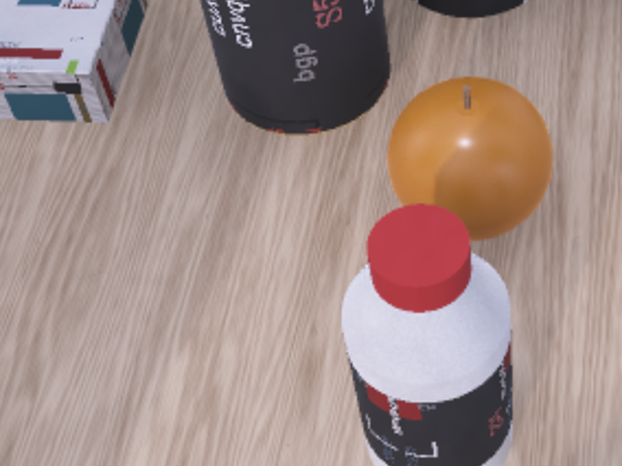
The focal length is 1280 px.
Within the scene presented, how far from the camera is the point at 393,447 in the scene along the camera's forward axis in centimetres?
42.1

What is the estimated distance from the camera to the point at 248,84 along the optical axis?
1.739 feet

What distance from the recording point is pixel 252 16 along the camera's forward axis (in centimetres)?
49.4

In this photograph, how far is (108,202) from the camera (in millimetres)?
543

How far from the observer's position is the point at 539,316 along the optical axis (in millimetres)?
481

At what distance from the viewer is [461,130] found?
465 mm
